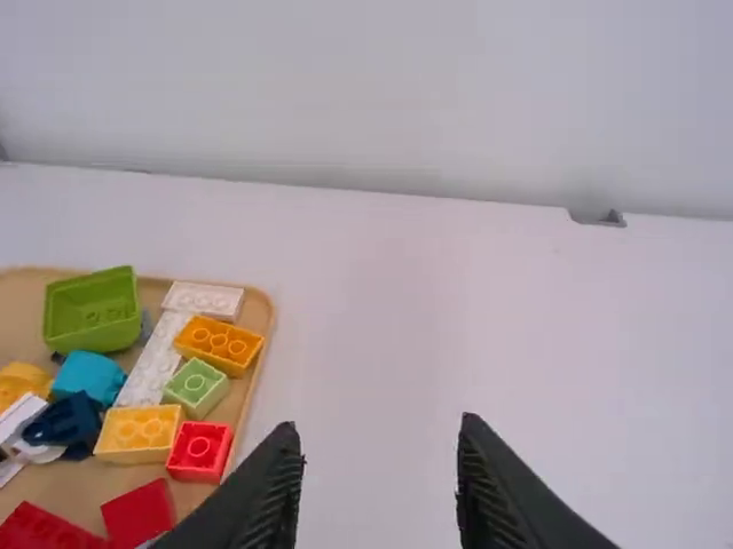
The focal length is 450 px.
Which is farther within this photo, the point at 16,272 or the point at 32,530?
the point at 16,272

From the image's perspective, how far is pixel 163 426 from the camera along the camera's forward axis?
0.972 ft

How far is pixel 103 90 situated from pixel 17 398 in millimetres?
375

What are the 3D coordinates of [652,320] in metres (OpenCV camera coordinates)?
(0.265, 0.040, 0.427)

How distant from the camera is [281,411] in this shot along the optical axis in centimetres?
33.7

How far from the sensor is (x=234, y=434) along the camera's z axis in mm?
311

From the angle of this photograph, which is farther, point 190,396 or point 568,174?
point 568,174

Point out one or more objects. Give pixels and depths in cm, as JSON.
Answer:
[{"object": "white block", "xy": [203, 300], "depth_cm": 39.5}, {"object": "yellow block", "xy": [141, 432], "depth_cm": 29.2}, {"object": "red block", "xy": [201, 452], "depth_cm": 29.1}, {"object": "light green block", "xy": [196, 388], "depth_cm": 31.8}, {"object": "orange block", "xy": [219, 344], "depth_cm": 35.6}]

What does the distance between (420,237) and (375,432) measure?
237mm

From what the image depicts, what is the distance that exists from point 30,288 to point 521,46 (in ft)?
1.737

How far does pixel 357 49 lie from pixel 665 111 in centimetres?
34.8

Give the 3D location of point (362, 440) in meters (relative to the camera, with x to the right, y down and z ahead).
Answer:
(-0.010, 0.118, 0.325)

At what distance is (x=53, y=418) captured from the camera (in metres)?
0.282

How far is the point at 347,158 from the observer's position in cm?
55.7

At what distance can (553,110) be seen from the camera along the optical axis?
50.1cm

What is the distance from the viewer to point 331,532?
280 millimetres

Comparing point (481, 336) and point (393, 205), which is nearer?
point (481, 336)

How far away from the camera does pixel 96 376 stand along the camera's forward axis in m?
0.316
